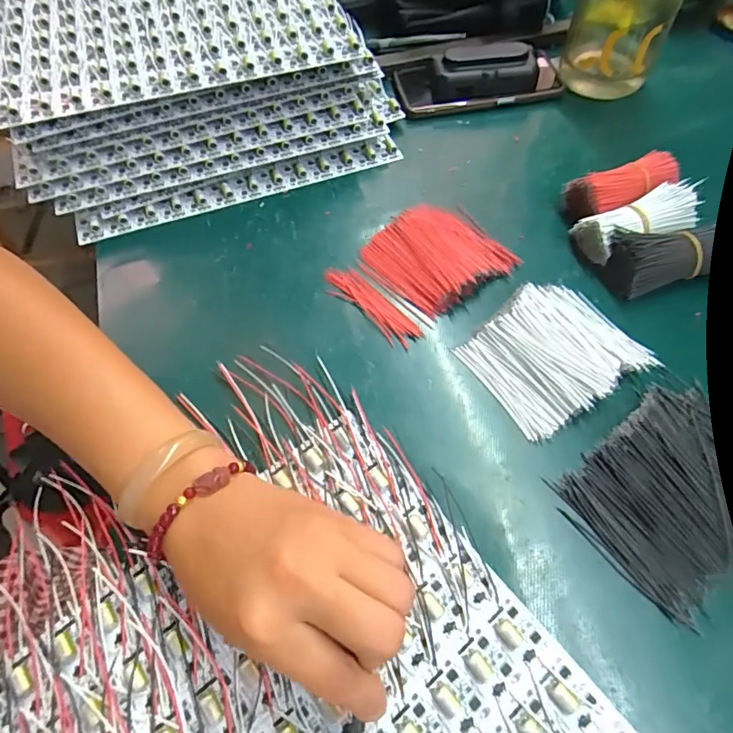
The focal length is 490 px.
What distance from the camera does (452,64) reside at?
1.555ft

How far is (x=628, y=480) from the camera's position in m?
0.290

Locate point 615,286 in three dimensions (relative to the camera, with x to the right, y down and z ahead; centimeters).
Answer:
(19.1, -6.1, 37.2)

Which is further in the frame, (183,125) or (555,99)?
(555,99)

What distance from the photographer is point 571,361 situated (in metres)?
0.321

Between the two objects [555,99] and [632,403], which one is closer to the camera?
[632,403]

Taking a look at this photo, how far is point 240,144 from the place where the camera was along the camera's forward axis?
0.425m

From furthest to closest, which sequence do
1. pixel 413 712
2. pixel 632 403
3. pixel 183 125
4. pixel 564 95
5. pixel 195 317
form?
1. pixel 564 95
2. pixel 183 125
3. pixel 195 317
4. pixel 632 403
5. pixel 413 712

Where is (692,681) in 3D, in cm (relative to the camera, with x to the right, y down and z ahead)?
(16.3, 15.8, 24.4)

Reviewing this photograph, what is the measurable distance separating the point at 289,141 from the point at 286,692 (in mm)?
411

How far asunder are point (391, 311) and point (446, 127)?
24.2cm

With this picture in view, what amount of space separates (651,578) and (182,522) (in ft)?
0.823

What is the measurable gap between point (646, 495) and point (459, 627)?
0.134 metres

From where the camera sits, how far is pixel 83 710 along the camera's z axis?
0.764 feet

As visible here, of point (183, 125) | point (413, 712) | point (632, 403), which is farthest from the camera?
point (183, 125)

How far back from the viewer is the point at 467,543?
0.280m

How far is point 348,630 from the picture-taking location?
0.627 feet

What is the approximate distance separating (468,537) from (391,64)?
0.488 metres

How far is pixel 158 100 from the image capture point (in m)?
0.390

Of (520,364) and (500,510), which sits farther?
(520,364)

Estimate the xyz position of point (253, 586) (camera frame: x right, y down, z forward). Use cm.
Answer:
(-4.4, 8.6, 19.1)

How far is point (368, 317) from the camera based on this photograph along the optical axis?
1.204ft

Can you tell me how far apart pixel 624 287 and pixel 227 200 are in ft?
1.099
